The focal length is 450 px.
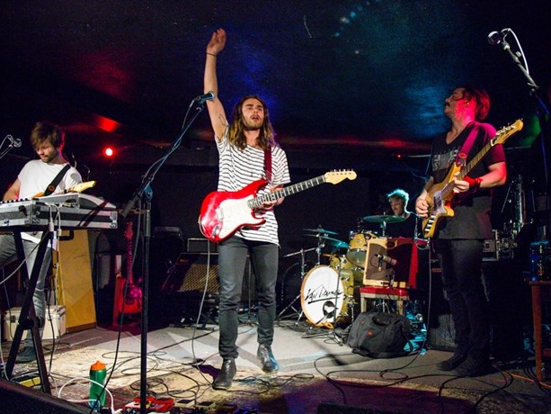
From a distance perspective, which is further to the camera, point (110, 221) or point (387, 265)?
point (387, 265)

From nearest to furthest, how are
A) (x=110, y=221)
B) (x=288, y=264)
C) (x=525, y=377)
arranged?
(x=110, y=221) → (x=525, y=377) → (x=288, y=264)

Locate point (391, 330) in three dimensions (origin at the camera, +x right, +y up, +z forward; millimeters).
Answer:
(1138, -1213, 4420)

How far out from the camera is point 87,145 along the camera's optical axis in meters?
9.00

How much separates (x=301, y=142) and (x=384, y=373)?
6456 mm

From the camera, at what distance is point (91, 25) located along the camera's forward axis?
15.2 feet

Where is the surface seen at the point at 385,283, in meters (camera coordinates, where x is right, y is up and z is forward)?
(1.38, -0.95, 5.65)

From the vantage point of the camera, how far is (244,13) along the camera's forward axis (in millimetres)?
4350

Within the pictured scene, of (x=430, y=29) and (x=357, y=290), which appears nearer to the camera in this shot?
(x=430, y=29)

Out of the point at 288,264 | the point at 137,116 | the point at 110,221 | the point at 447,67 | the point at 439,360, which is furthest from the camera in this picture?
the point at 288,264

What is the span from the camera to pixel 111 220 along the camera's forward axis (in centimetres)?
288

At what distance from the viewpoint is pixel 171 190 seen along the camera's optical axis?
9.64m

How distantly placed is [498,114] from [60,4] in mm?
6606

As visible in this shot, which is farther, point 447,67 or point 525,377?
point 447,67

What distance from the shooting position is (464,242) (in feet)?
11.8

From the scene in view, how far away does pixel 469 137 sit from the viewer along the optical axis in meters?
3.71

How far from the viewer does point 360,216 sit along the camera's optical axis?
9.80 metres

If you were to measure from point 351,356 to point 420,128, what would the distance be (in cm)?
538

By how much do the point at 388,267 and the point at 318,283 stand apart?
1313 millimetres

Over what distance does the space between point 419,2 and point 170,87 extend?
365 centimetres

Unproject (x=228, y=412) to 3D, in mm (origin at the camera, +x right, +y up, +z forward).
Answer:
(-244, -1070, 2341)

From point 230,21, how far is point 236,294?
2.78m

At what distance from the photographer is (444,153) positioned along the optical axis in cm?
393
